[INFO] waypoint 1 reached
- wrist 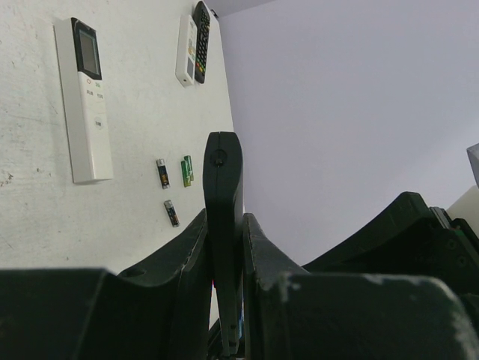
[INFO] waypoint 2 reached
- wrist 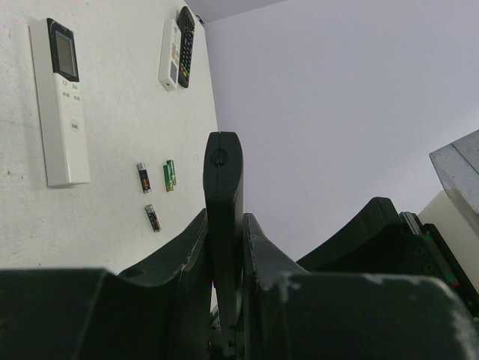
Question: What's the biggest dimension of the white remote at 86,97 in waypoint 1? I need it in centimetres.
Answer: 15.2

